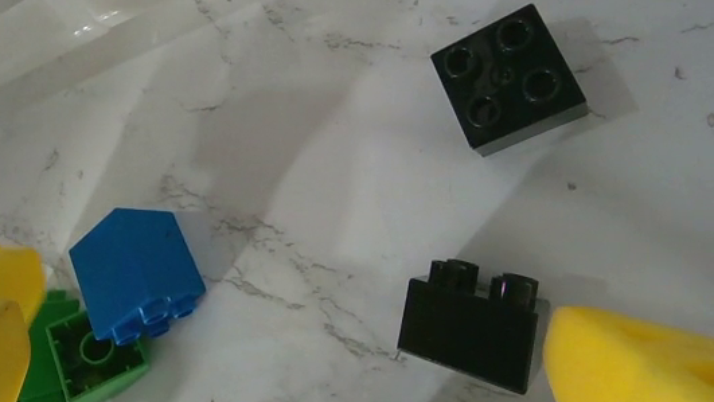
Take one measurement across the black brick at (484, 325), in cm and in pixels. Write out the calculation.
True span ≈ 3.1 cm
Edges: (406, 305), (534, 338)
Apparent span = √((534 − 406)² + (338 − 305)²) = 132 px
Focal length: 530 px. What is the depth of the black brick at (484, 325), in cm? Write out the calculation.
Distance from the camera = focal length × true span ÷ apparent span = 530 × 3.1 ÷ 132 = 12.4 cm
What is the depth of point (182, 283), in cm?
20.2
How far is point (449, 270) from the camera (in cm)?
14.0
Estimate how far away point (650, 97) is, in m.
0.145
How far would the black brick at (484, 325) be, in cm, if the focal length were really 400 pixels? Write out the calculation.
Distance from the camera = focal length × true span ÷ apparent span = 400 × 3.1 ÷ 132 = 9.4 cm
